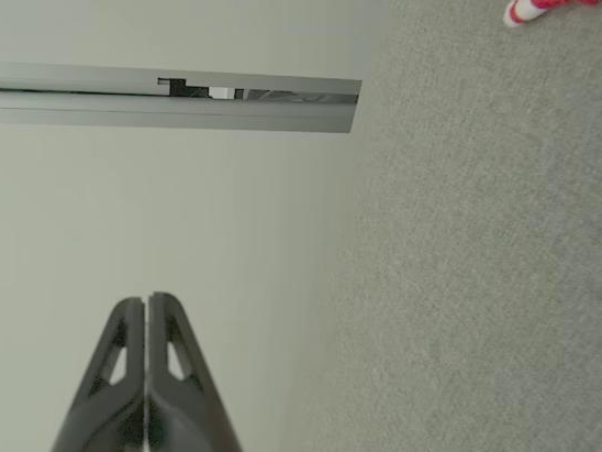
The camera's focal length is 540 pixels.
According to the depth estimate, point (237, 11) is 0.650 m from the camera.
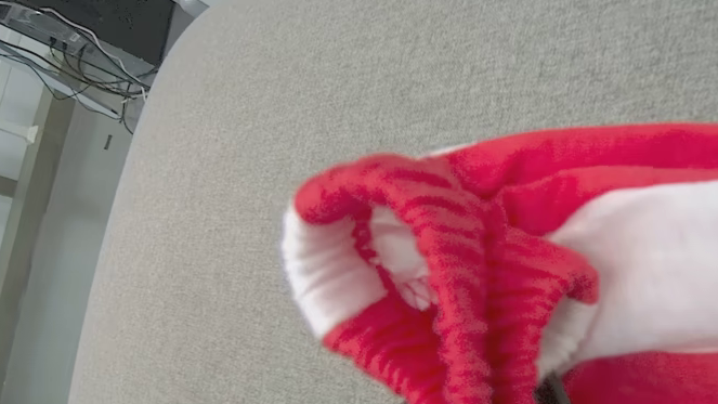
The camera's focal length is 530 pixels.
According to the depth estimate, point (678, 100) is 0.132 m from the camera.
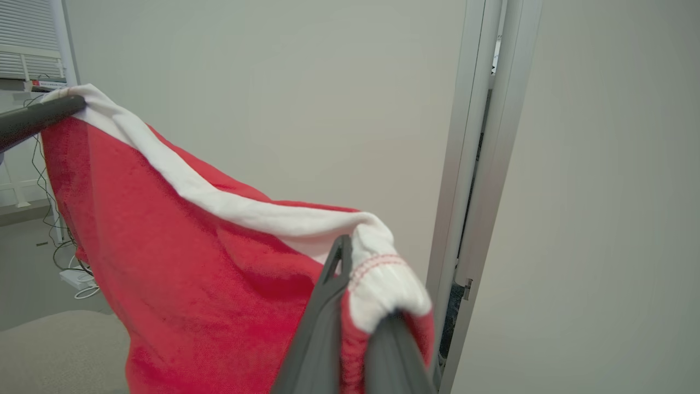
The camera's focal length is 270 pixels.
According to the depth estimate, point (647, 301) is 0.265 m from the camera.
